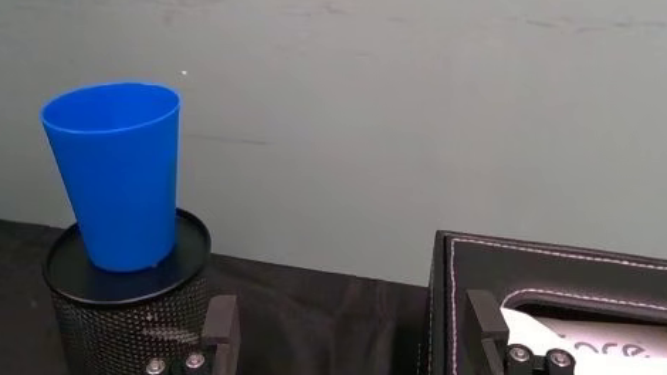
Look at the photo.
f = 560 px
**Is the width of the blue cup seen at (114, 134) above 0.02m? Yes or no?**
Yes

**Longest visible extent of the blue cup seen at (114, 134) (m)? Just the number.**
0.094

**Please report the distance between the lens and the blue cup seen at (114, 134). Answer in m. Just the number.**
0.237

